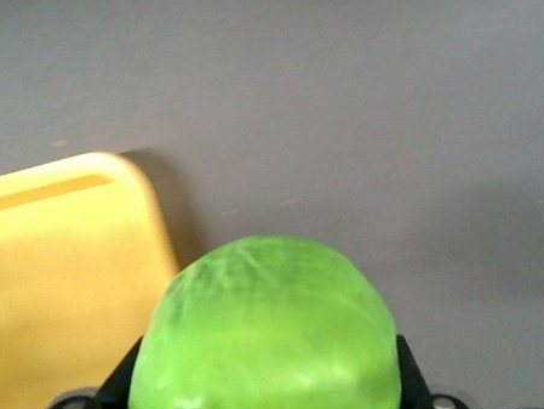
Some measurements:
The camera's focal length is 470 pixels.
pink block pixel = no pink block visible
